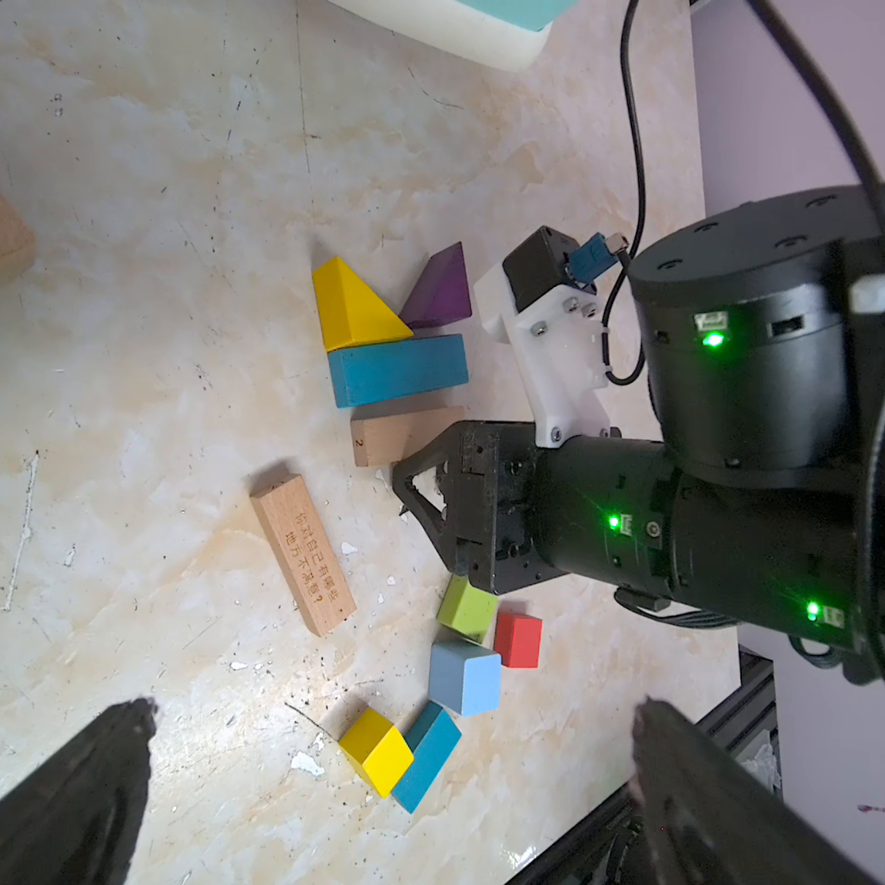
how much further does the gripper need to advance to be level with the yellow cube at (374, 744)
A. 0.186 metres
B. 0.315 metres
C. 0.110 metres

C

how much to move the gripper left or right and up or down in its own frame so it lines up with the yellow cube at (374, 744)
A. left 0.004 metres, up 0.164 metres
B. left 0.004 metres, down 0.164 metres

B

